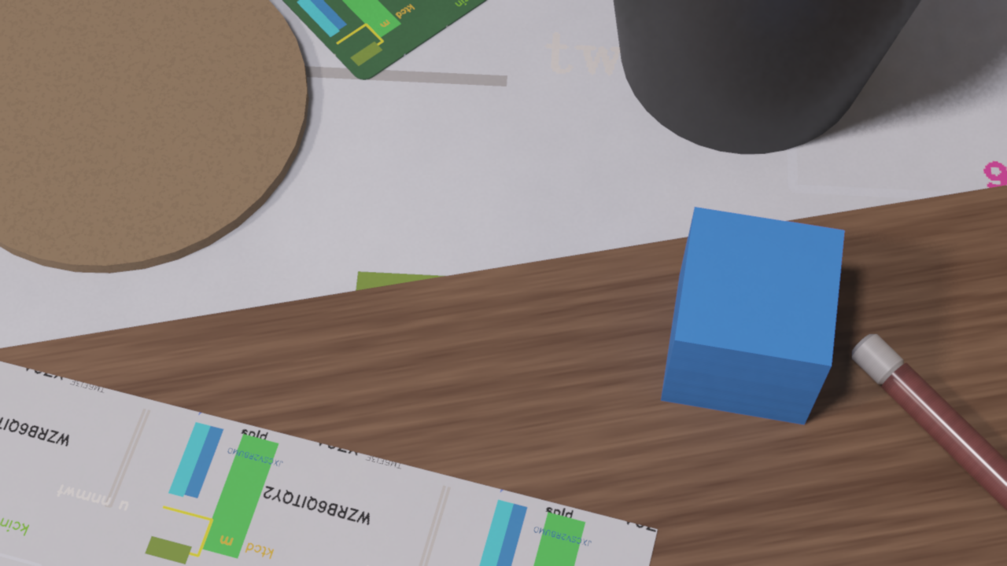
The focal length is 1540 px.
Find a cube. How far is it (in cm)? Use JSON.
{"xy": [754, 315], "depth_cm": 32.5}
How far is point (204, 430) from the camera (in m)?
0.35
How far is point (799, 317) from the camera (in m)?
0.33
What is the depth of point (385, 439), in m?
0.35
